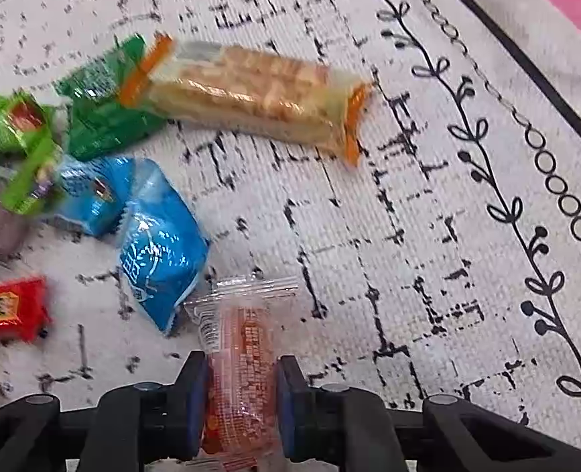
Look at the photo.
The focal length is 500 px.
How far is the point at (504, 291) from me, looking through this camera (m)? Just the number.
0.177

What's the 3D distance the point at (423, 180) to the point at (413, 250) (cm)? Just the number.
3.1

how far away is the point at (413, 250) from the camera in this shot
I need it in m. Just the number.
0.191

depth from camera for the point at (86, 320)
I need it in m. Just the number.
0.199

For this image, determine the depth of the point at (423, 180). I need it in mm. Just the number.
202

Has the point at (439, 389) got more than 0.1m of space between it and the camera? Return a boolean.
true

